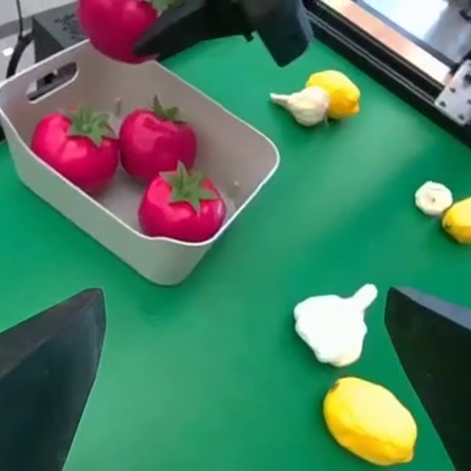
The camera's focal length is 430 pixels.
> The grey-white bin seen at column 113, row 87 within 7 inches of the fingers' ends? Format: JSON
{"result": false}
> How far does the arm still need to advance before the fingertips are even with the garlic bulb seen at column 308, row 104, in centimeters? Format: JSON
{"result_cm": 41.6}
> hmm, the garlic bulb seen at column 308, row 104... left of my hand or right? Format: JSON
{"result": "right"}
